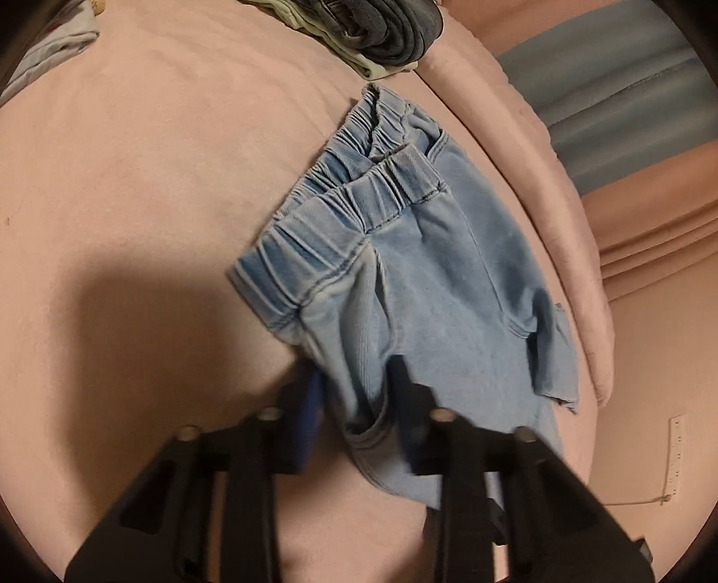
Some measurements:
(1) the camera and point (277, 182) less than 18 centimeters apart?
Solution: yep
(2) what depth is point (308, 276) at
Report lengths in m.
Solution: 0.107 meters
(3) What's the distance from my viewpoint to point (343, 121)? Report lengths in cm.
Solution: 18.0 centimeters
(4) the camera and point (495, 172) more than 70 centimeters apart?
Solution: nope
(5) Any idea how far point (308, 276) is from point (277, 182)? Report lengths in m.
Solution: 0.060 meters
